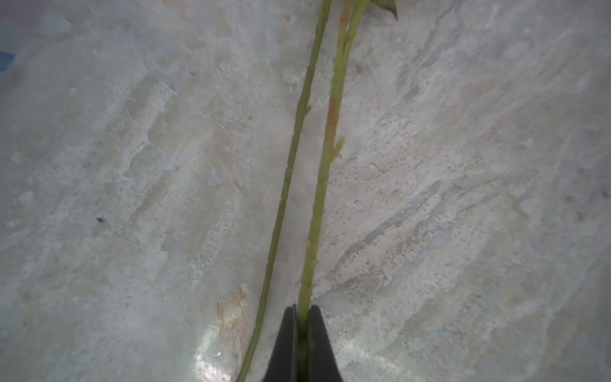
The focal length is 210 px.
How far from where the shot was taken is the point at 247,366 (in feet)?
0.411

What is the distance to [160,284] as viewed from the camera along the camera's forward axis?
0.129 m

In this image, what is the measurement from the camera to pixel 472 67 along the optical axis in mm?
161

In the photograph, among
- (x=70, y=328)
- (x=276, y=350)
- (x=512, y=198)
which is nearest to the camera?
(x=276, y=350)

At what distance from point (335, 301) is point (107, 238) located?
0.145 m

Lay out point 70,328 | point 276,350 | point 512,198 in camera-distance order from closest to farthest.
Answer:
point 276,350
point 70,328
point 512,198

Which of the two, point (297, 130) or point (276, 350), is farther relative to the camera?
point (297, 130)

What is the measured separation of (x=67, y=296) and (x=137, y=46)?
0.156 m

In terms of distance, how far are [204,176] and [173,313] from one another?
7.9 cm

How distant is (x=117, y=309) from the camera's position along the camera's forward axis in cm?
12.6

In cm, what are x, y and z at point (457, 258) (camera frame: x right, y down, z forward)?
(10.4, 3.9, 14.1)

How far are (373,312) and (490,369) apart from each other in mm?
81

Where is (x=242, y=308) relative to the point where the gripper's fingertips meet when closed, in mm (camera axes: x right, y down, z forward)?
(-34, 13, 35)

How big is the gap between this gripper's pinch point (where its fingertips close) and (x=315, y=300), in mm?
41

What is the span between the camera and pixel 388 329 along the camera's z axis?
133mm

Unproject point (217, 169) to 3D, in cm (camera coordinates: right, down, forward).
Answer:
(-5.5, -1.6, 14.0)

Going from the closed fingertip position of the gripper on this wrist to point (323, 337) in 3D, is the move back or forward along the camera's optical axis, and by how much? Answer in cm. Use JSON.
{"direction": "back", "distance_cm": 2.0}

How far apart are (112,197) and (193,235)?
2.22 inches

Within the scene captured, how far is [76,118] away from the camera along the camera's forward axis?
0.457 feet

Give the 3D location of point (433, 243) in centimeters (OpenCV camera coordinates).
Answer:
(8.9, 3.0, 14.2)

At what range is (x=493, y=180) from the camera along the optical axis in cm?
15.0

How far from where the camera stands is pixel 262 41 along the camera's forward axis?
15.3cm

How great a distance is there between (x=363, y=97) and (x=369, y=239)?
93 mm

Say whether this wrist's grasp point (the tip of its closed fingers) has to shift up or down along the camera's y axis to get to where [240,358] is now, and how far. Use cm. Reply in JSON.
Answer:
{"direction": "down", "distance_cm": 3.9}

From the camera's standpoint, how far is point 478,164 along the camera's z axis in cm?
15.1

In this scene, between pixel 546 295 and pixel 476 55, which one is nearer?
pixel 546 295

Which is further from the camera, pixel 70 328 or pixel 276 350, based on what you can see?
pixel 70 328
